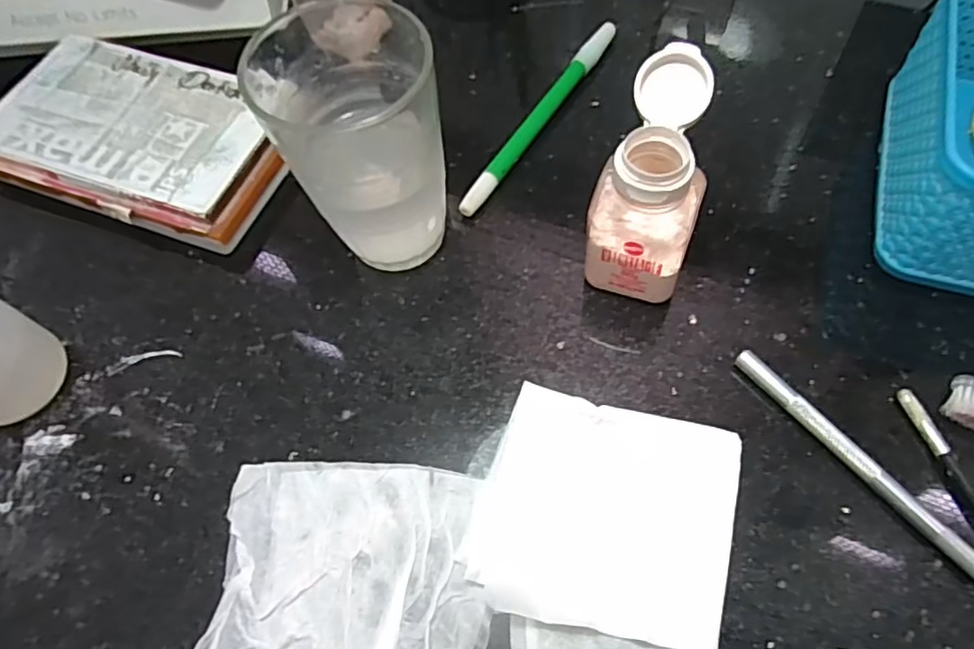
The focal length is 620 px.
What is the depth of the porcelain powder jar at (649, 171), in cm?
25.4
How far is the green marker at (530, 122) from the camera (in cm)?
31.8
